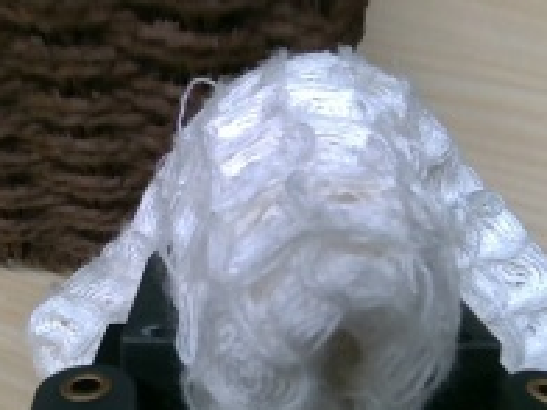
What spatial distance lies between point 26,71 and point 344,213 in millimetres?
80

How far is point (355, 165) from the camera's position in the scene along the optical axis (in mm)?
77

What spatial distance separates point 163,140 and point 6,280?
0.08 metres

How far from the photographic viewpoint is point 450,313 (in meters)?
0.07

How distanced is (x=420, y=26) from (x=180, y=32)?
0.548ft

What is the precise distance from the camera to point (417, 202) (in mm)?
77

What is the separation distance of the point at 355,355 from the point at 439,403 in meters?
0.01

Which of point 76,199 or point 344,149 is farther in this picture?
point 76,199

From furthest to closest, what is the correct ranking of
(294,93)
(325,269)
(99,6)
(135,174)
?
(135,174), (99,6), (294,93), (325,269)

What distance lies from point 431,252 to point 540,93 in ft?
0.60

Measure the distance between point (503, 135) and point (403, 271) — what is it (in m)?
0.17

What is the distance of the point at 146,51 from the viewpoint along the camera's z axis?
11.3 centimetres

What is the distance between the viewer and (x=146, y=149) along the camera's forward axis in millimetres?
132

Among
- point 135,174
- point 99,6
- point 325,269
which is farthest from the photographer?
point 135,174

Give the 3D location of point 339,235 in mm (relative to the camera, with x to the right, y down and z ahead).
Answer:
(7, 4, 69)

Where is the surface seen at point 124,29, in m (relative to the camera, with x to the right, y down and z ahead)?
(-0.027, -0.032, 0.111)

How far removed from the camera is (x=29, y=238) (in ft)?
0.52

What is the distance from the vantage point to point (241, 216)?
2.92 inches

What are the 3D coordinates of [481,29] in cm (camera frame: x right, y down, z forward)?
(8.2, -7.0, 25.5)

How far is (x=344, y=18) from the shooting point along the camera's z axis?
99mm

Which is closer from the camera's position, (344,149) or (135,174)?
(344,149)

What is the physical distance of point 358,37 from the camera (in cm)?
9.2

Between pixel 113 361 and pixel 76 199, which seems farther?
pixel 76 199
